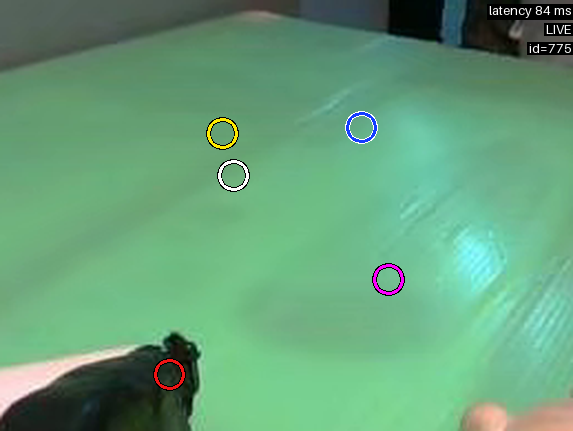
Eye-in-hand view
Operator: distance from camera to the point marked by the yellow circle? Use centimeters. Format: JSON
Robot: {"result_cm": 43.1}
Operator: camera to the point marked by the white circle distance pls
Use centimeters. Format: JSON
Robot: {"result_cm": 38.5}
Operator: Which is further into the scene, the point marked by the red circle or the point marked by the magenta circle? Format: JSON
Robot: {"result": "point marked by the magenta circle"}
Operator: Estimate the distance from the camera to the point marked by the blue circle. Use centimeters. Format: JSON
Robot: {"result_cm": 44.8}
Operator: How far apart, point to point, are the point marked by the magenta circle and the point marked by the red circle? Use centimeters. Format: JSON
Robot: {"result_cm": 21.0}
